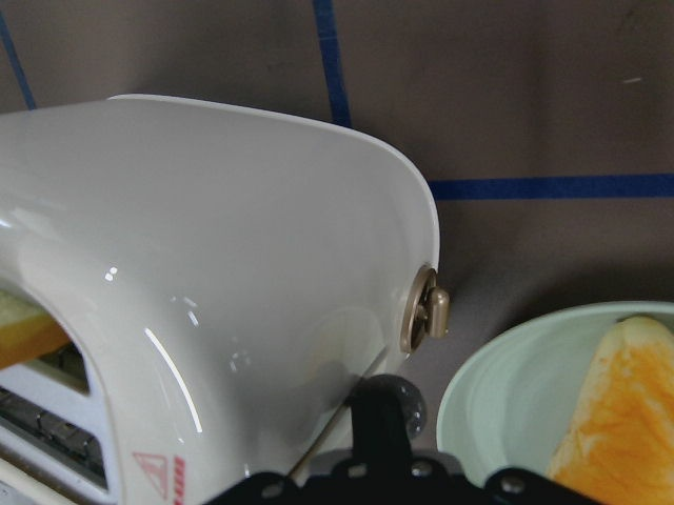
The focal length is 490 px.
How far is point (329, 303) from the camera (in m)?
0.15
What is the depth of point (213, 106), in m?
0.25
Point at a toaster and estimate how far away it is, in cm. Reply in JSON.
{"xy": [230, 260], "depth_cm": 13.1}
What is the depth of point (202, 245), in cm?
12.9
